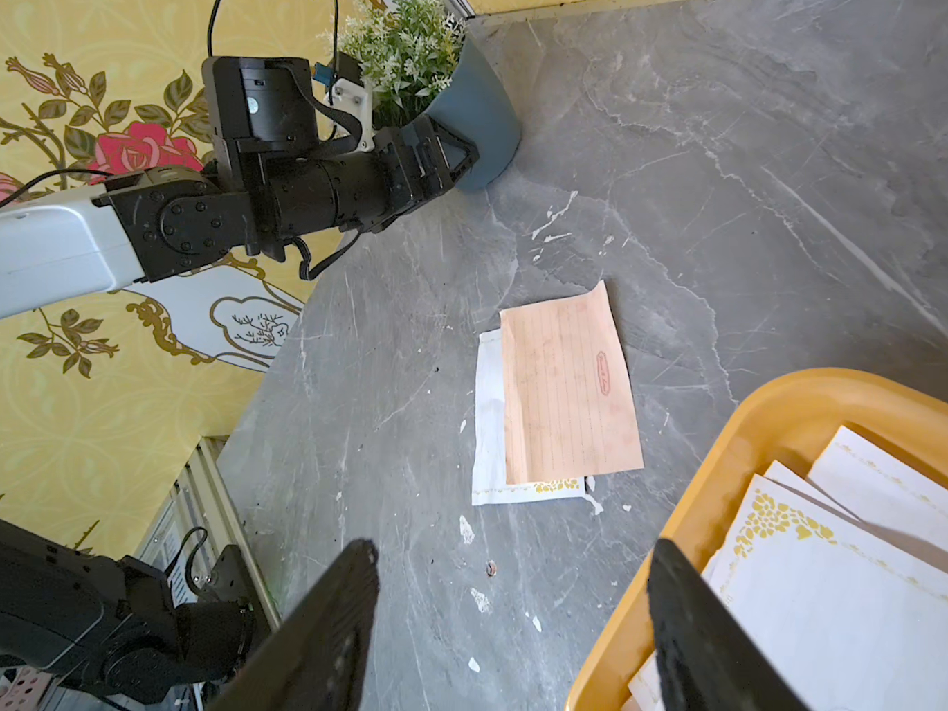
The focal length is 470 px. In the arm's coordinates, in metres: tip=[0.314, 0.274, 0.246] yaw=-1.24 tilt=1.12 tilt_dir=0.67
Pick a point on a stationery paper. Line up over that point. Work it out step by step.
Stationery paper: pixel (897, 501)
Where the gripper would land: (736, 593)
Error right in the image ≈ 0.082 m
Error up in the image ≈ 0.036 m
Image right, in the arm's axes = (cos(yaw), sin(yaw)) = (cos(-1.24), sin(-1.24)) = (0.325, -0.946)
Image up, in the arm's axes = (-sin(yaw), cos(yaw)) = (0.946, 0.325)
Move = error right · image right + error up · image up = 0.082 · (0.325, -0.946) + 0.036 · (0.946, 0.325) = (0.061, -0.066) m
Goal = tip + move = (0.314, 0.274) + (0.061, -0.066) = (0.375, 0.208) m
Length of the move = √(0.061² + (-0.066)²) = 0.090 m
Lined up already (within 0.02 m)? 0.090 ≥ 0.02, so no
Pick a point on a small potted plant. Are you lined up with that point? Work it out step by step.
Small potted plant: pixel (427, 72)
Where the gripper would land: (736, 593)
Error right in the image ≈ -0.152 m
Error up in the image ≈ 0.392 m
Image right, in the arm's axes = (cos(yaw), sin(yaw)) = (cos(-1.24), sin(-1.24)) = (0.325, -0.946)
Image up, in the arm's axes = (-sin(yaw), cos(yaw)) = (0.946, 0.325)
Move = error right · image right + error up · image up = -0.152 · (0.325, -0.946) + 0.392 · (0.946, 0.325) = (0.321, 0.271) m
Goal = tip + move = (0.314, 0.274) + (0.321, 0.271) = (0.635, 0.545) m
Length of the move = √(0.321² + 0.271²) = 0.420 m
Lined up (within 0.02 m)? 0.420 ≥ 0.02, so no
